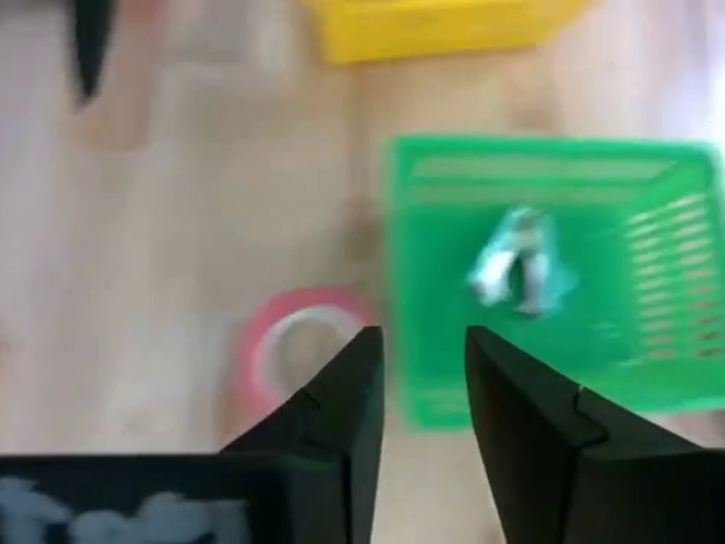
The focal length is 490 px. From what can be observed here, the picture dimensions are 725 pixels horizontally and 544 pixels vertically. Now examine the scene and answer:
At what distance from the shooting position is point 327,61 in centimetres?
25.9

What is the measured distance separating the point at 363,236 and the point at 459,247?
0.049m

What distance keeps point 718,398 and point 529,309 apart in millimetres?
86

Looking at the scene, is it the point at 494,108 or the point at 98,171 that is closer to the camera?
the point at 98,171

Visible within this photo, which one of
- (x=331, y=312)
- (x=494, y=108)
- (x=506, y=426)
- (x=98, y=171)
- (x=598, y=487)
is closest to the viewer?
(x=598, y=487)

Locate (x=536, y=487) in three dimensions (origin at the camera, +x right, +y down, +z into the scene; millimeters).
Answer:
(27, 33, 74)

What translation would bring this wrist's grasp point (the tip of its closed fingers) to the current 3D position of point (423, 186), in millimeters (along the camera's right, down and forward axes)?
(12, -57, 116)

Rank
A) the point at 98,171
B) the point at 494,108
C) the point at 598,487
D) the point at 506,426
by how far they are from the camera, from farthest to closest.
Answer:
the point at 494,108 > the point at 98,171 > the point at 506,426 > the point at 598,487

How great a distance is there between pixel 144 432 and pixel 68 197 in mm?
112

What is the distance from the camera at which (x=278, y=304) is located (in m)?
0.209

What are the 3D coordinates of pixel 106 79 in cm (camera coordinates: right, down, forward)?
(-12.4, -9.3, 24.4)

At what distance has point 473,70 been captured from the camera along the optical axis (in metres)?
0.269

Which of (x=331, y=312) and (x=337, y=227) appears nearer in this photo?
(x=331, y=312)

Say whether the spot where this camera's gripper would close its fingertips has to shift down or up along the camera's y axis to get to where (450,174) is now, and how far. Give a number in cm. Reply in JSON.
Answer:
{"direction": "up", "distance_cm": 6.1}

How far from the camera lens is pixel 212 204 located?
23.8cm

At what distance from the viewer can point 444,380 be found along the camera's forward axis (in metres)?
0.233

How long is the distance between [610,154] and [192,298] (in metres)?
0.197

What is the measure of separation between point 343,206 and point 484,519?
0.530 feet

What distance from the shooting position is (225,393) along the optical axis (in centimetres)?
22.3

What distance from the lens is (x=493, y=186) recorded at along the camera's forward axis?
226mm

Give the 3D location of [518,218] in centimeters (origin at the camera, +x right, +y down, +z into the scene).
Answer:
(7.9, -2.7, 24.4)

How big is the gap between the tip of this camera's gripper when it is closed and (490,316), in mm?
141

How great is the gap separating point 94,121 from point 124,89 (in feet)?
0.070

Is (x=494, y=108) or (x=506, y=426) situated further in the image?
(x=494, y=108)

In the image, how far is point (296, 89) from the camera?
0.254 m

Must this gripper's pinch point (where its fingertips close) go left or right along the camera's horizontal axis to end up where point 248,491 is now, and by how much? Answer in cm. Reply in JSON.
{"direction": "left", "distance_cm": 2.5}

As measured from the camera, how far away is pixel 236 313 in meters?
0.230
